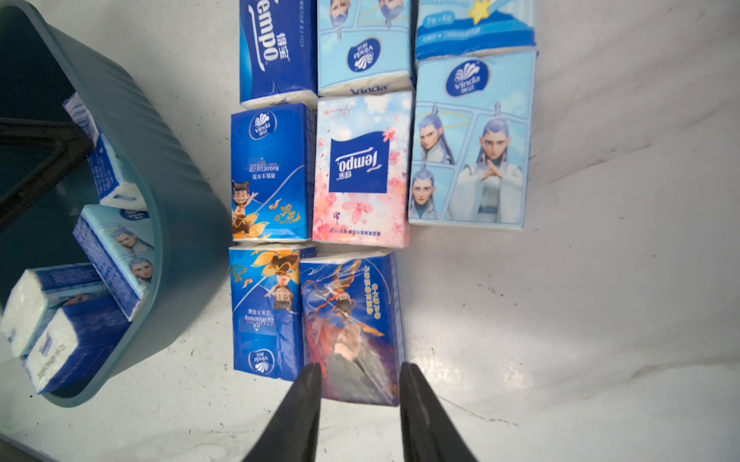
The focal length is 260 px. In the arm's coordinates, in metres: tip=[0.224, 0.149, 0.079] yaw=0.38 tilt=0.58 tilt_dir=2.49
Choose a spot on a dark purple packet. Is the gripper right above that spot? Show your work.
Dark purple packet: at (353, 319)
Where the gripper would land: (384, 339)
Gap right in the image ~ -0.016 m
Gap up in the image ~ 0.008 m
Image right, in the arm's axes = (cos(yaw), sin(yaw)) = (cos(0.38), sin(0.38)) = (0.929, 0.371)
Image up, in the arm's axes = (-sin(yaw), cos(yaw)) = (-0.371, 0.929)
Move = gap right * image right + gap up * image up = -0.016 * (0.929, 0.371) + 0.008 * (-0.371, 0.929) = (-0.018, 0.001) m
Goal = tip + move = (0.224, 0.149) + (-0.018, 0.001) = (0.206, 0.150) m
Length of the move = sqrt((-0.018)**2 + 0.001**2) = 0.018 m
Lined up (within 0.02 m)? 0.018 < 0.02, so yes
